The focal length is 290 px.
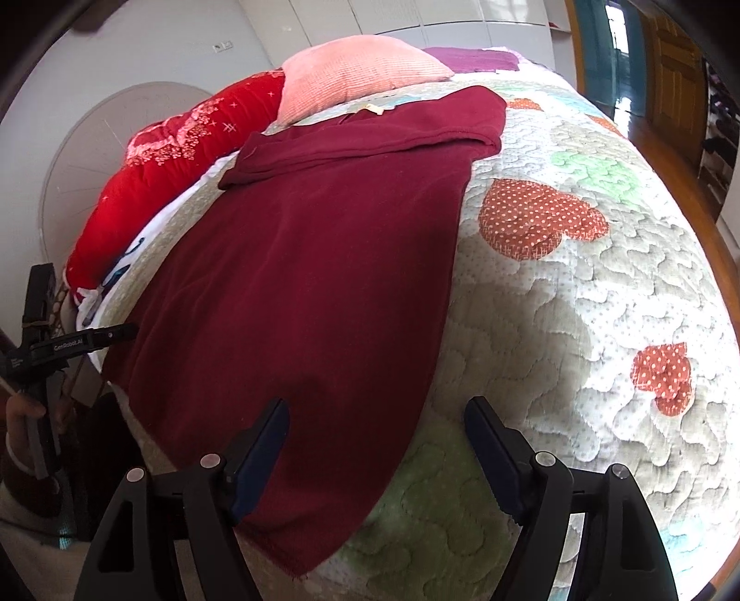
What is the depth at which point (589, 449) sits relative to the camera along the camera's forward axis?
0.277ft

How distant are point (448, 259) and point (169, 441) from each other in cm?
19.9

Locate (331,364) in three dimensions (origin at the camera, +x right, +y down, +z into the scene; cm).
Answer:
(-1.9, 1.8, 13.7)

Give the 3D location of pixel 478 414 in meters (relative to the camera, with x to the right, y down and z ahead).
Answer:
(0.039, 0.032, 0.096)

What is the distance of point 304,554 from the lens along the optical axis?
9.3 centimetres

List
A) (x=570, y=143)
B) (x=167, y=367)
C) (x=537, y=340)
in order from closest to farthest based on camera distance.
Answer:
1. (x=537, y=340)
2. (x=167, y=367)
3. (x=570, y=143)

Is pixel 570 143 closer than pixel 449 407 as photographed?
No

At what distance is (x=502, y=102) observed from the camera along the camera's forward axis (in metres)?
0.240

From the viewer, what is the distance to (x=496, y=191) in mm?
180

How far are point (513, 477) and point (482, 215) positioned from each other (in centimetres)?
16.0

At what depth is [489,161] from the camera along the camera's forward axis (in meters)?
0.208

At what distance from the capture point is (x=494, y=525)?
8.3 centimetres

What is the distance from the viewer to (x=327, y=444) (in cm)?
11.7

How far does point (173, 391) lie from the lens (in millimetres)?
152

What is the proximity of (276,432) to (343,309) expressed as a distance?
0.251 feet

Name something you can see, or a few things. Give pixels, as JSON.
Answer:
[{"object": "folded-over band", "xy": [370, 137]}]

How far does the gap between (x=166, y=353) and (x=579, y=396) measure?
251mm

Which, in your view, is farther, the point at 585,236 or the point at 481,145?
the point at 481,145
